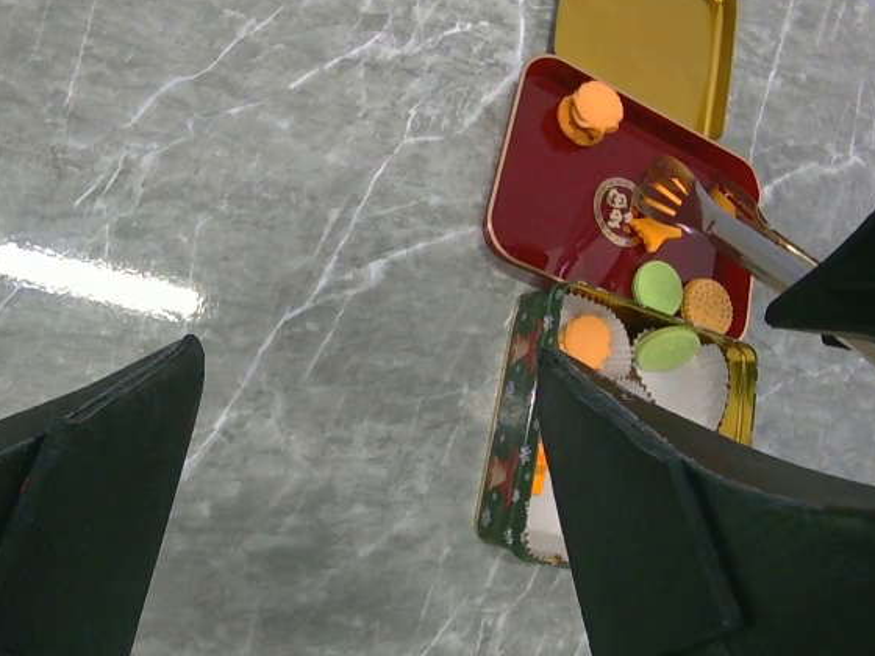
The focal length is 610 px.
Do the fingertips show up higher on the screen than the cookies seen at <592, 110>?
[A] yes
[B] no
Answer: B
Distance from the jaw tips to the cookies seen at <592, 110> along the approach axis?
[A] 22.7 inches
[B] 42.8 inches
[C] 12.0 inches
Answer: C
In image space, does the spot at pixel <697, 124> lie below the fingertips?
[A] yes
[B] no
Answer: B
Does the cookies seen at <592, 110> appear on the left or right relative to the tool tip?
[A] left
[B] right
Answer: B
